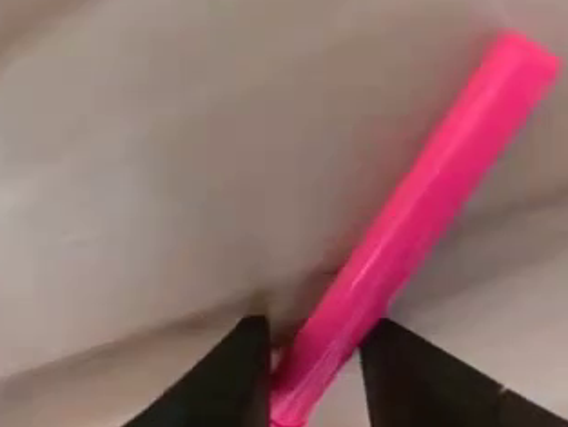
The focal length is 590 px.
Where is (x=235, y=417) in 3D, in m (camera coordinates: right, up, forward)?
(-0.006, -0.023, 0.066)

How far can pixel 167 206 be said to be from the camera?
93 millimetres

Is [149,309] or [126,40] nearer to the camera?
[126,40]

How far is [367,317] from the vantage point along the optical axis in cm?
9.7

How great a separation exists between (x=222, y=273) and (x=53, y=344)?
1.38 inches

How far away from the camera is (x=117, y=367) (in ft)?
0.363

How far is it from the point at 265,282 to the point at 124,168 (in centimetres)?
3.1

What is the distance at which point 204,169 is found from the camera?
90mm

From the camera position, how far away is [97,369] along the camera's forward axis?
110mm

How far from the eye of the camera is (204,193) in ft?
0.303

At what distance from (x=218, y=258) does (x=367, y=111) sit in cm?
3.4

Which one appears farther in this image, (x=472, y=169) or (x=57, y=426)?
(x=57, y=426)

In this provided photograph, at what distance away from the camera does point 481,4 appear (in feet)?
0.265

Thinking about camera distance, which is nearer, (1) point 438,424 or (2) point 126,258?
(1) point 438,424

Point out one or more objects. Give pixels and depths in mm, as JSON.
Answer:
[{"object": "pink marker", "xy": [411, 228], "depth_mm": 88}]

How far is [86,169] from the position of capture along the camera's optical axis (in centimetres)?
8.9

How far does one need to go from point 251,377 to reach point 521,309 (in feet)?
0.192

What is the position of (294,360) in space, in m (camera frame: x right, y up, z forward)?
(0.002, -0.026, 0.102)
